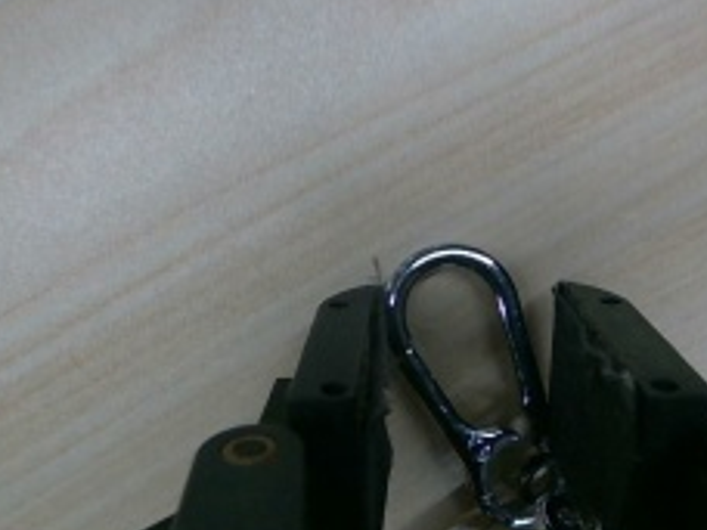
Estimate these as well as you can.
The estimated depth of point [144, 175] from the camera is 11.4 centimetres.
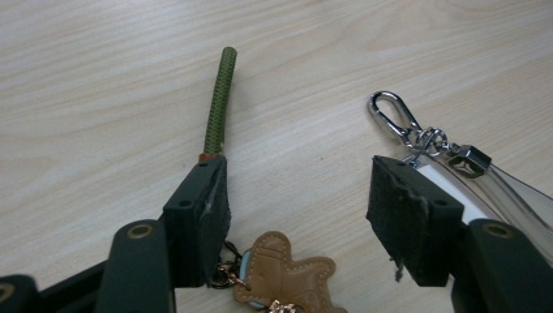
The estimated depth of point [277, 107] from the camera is 17.3 centimetres.
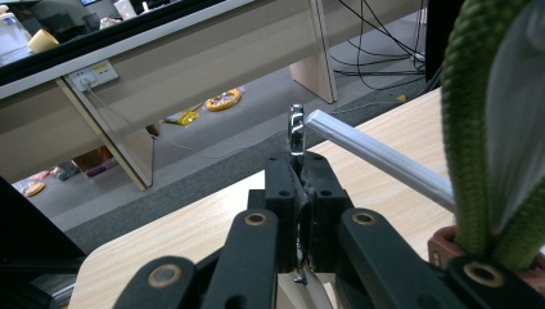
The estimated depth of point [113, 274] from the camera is 28.0 centimetres.
